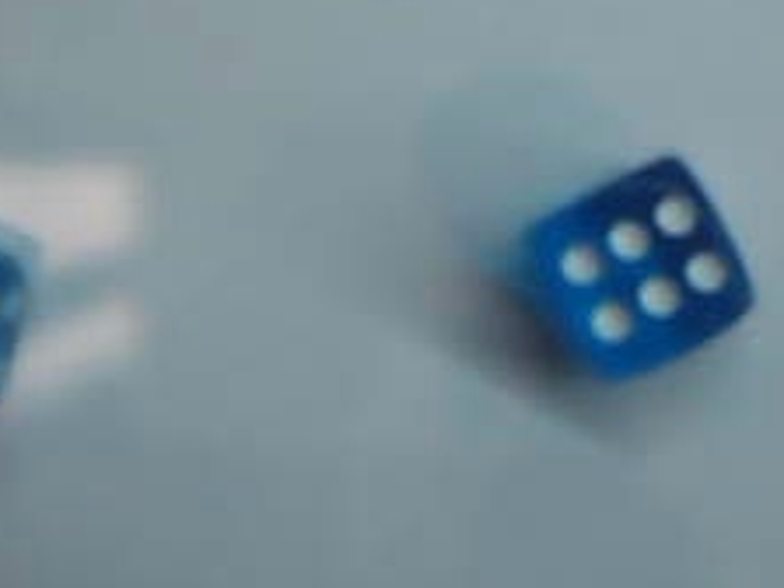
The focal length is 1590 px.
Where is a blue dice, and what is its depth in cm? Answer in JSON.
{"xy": [638, 274], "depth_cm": 10.0}
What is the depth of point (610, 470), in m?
0.110
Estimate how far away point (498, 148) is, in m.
0.111
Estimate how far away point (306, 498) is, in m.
0.111
